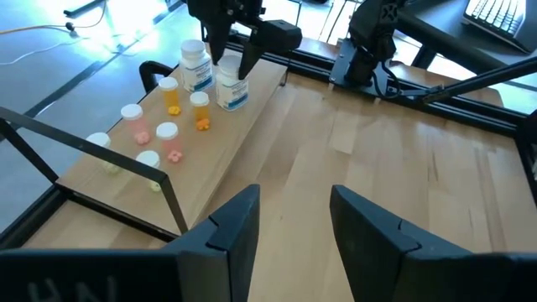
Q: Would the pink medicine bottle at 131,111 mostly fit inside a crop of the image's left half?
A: yes
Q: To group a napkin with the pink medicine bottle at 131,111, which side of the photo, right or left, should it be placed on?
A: left
